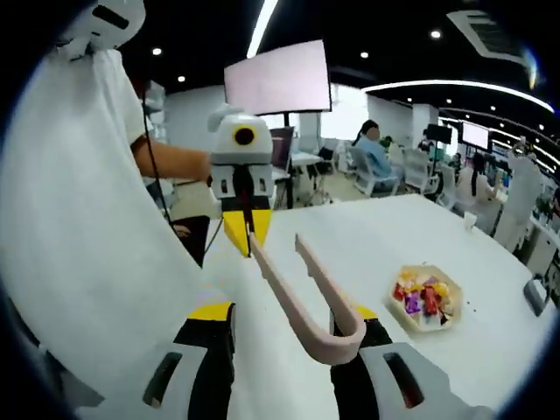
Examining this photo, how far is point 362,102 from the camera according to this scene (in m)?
4.525

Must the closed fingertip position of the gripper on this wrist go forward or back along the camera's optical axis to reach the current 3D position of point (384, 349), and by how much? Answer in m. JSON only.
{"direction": "back", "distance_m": 0.079}

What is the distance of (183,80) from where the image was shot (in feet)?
9.668

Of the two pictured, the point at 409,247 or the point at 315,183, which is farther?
the point at 315,183

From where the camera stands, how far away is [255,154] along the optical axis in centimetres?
22.3

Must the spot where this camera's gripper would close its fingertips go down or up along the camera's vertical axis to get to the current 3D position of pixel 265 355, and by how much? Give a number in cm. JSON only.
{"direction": "down", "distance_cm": 17.8}

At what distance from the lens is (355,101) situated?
176.99 inches

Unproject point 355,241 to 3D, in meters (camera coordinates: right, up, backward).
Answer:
(0.229, -0.077, -0.552)

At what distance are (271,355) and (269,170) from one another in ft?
0.965

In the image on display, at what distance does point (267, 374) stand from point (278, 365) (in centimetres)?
2.5

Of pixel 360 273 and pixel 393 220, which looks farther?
pixel 393 220

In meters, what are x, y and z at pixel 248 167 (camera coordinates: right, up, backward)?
(-0.046, 0.065, -0.235)

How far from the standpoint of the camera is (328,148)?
8.543ft

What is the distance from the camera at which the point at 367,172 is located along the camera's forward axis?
180.1 cm

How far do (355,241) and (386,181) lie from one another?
150.8 cm

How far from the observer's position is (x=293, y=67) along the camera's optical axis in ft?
2.031

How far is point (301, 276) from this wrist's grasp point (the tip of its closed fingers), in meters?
0.311

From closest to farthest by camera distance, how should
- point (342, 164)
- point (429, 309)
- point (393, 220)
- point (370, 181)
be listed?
point (429, 309) → point (393, 220) → point (370, 181) → point (342, 164)

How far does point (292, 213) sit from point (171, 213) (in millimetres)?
3003

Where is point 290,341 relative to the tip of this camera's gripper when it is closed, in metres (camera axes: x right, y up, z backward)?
(0.001, -0.164, -0.144)

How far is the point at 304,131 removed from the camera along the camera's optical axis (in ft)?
15.189

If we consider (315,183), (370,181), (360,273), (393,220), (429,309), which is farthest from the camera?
(315,183)

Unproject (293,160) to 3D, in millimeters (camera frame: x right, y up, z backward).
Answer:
(123, 663, -2117)

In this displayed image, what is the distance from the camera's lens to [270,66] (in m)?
0.660

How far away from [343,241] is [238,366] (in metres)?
0.449

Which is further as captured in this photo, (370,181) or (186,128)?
(186,128)

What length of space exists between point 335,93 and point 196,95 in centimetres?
375.7
